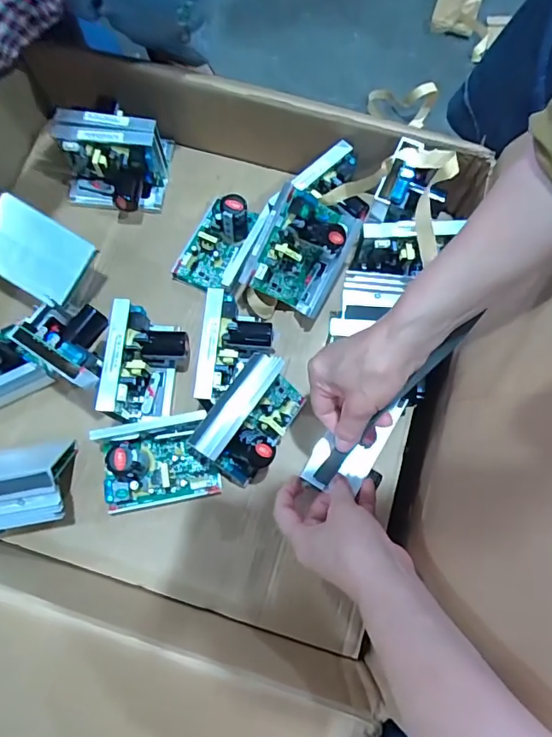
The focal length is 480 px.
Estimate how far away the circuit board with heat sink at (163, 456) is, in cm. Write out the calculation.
Endpoints: (104, 498), (219, 474)
True span ~ 11.5 cm
Span in the image = sqrt((219 - 104)**2 + (498 - 474)**2) = 117 px
Depth = focal length * true span / span in the image = 480 * 11.5 / 117 = 47.2 cm
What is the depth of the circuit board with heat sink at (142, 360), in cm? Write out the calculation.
Endpoints: (140, 306), (121, 422)
True span ~ 11.4 cm
Span in the image = sqrt((140 - 121)**2 + (422 - 306)**2) = 118 px
Depth = focal length * true span / span in the image = 480 * 11.4 / 118 = 46.4 cm
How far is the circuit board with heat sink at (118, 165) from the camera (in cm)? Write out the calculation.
Endpoints: (56, 141), (171, 142)
True span ~ 12.8 cm
Span in the image = sqrt((171 - 56)**2 + (142 - 141)**2) = 115 px
Depth = focal length * true span / span in the image = 480 * 12.8 / 115 = 53.4 cm
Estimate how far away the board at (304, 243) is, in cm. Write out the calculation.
Endpoints: (326, 206), (276, 302)
True span ~ 11.3 cm
Span in the image = sqrt((326 - 276)**2 + (302 - 206)**2) = 108 px
Depth = focal length * true span / span in the image = 480 * 11.3 / 108 = 50.2 cm
